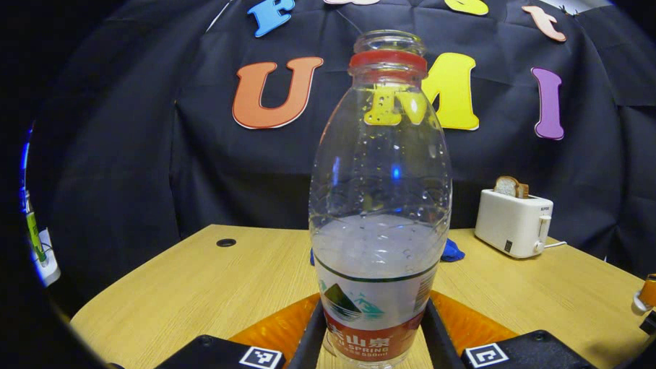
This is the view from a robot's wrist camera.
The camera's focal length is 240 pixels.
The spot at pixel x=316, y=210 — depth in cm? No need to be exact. ~9 centimetres.
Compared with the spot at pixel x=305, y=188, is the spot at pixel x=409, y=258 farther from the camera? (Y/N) N.
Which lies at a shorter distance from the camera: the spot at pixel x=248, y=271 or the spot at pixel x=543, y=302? The spot at pixel x=543, y=302.
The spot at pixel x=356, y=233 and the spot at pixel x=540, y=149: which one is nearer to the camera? The spot at pixel x=356, y=233.
